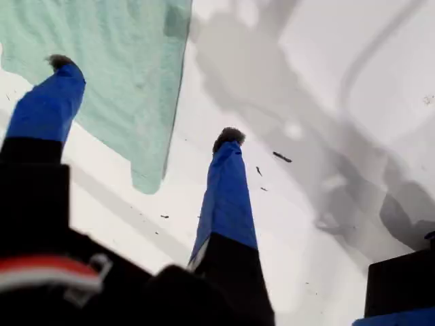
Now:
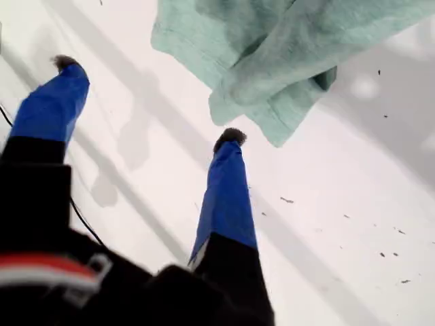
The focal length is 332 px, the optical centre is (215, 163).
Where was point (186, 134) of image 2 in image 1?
[83, 171]
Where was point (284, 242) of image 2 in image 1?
[173, 241]
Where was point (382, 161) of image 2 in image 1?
[199, 154]
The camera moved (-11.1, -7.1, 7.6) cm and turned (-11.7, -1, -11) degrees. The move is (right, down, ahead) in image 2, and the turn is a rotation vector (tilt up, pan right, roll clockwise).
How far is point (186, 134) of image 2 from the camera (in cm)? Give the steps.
Same point in image 1: (83, 171)
Lens distortion: small
Corrected for the turn = (83, 171) rotated by (11.7, 1, 11) degrees = (94, 78)
Parallax in x = 94 - 186 = -92 px
Pixels from centre = 94 - 215 = -121 px
Depth = (focal length · move right - pixels from centre · move ahead) / parallax = (332 · (-11.1) - (-121) · 7.6) / (-92) = (-3685.2 - (-919.6)) / (-92) = -2765.6 / (-92) = 30.1 cm
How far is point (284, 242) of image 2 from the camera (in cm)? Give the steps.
Same point in image 1: (173, 241)
Lens distortion: small
Corrected for the turn = (173, 241) rotated by (11.7, 1, 11) degrees = (172, 164)
Parallax in x = 172 - 284 = -112 px
Pixels from centre = 172 - 215 = -43 px
Depth = (focal length · move right - pixels from centre · move ahead) / parallax = (332 · (-11.1) - (-43) · 7.6) / (-112) = (-3685.2 - (-326.8)) / (-112) = -3358.4 / (-112) = 30.0 cm
